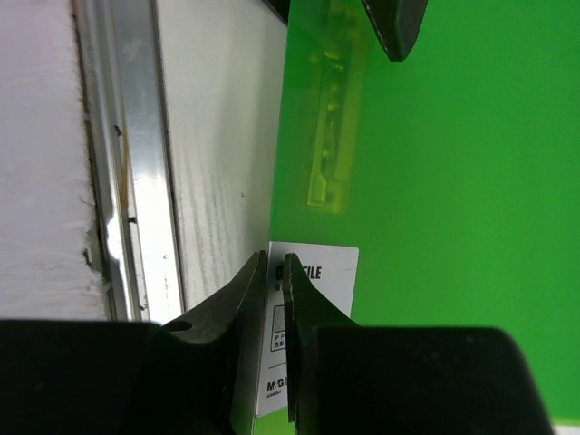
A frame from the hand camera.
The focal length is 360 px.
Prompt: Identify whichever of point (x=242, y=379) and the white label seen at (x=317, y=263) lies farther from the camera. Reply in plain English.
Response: My answer is the white label seen at (x=317, y=263).

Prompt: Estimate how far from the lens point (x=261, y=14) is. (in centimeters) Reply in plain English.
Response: Approximately 18 cm.

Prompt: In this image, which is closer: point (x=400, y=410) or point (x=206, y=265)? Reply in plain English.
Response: Point (x=400, y=410) is nearer.

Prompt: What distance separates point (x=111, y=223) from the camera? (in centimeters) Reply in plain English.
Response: Close to 19 cm.

